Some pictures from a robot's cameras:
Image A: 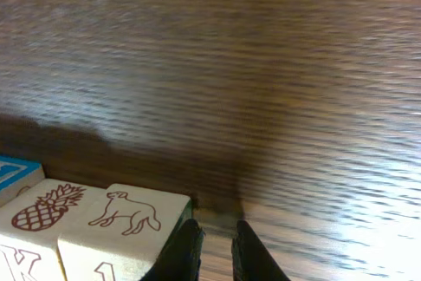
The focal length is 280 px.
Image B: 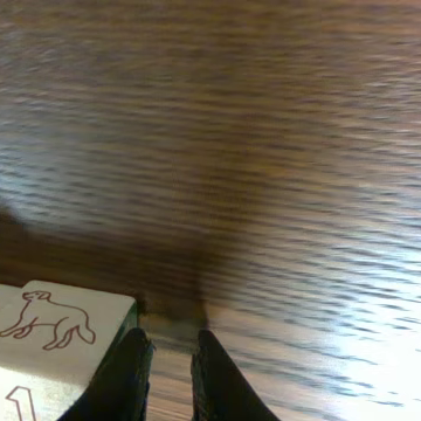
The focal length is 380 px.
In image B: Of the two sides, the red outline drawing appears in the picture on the left.
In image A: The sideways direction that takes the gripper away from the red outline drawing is right.
